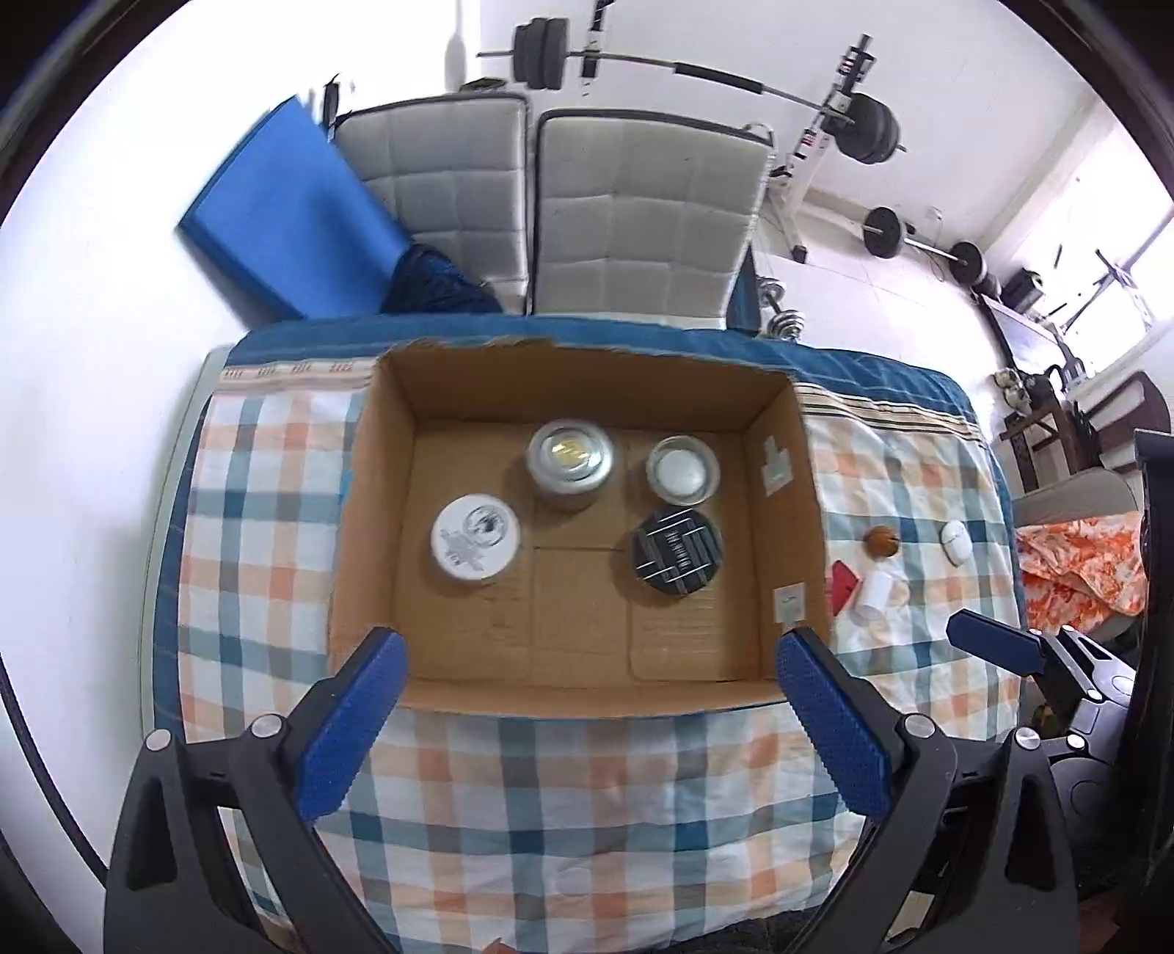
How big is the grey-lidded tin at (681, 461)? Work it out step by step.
Real span ≈ 6.4 cm
Opposite edges: (677, 436), (688, 506)
Span in the image = sqrt((688 - 677)^2 + (506 - 436)^2) = 71 px
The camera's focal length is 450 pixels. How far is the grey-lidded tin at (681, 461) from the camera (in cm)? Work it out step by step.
Distance = focal length * real span / span in the image = 450 * 6.4 / 71 = 40.6 cm
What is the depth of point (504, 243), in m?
0.785
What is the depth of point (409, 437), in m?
0.383
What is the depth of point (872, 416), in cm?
46.4
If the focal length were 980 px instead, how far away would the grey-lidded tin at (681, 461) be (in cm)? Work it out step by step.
Distance = focal length * real span / span in the image = 980 * 6.4 / 71 = 88.3 cm
